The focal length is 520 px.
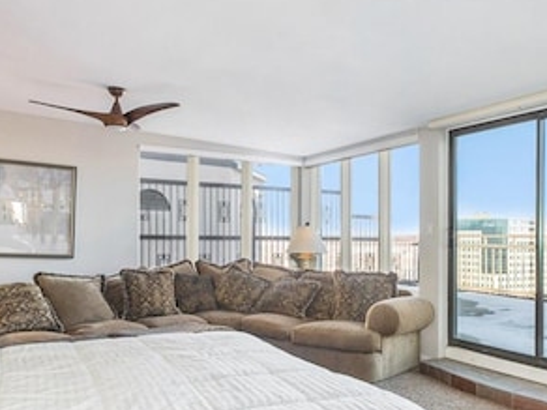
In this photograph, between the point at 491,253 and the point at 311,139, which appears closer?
the point at 491,253

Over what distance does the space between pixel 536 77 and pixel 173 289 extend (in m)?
3.60

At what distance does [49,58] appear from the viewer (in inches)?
134

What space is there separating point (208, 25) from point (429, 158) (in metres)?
2.86

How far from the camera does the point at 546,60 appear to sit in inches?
129

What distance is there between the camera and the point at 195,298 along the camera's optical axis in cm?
525

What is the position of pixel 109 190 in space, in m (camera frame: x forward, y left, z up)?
(5.39, 1.68, 0.14)

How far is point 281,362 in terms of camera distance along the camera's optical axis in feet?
7.29

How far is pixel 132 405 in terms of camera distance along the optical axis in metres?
1.65

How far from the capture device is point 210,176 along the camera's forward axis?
20.9ft

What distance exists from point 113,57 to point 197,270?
2.79m

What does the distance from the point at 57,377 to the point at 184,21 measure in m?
1.86

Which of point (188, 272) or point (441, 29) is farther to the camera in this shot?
point (188, 272)

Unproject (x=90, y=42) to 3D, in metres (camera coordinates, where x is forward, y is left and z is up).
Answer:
(3.12, 1.06, 0.94)

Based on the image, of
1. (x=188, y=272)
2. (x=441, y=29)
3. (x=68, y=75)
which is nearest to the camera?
(x=441, y=29)

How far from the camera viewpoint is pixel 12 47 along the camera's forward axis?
322cm

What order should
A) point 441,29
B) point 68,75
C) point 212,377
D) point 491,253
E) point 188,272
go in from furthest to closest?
point 188,272
point 491,253
point 68,75
point 441,29
point 212,377

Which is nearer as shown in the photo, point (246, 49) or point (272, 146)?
point (246, 49)

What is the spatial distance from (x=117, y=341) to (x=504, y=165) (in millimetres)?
3531

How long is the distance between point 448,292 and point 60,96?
3.84 metres

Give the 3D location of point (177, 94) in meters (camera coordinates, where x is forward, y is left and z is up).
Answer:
(4.18, 0.76, 0.86)

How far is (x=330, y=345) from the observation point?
439cm

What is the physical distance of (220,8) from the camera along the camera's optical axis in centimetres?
264
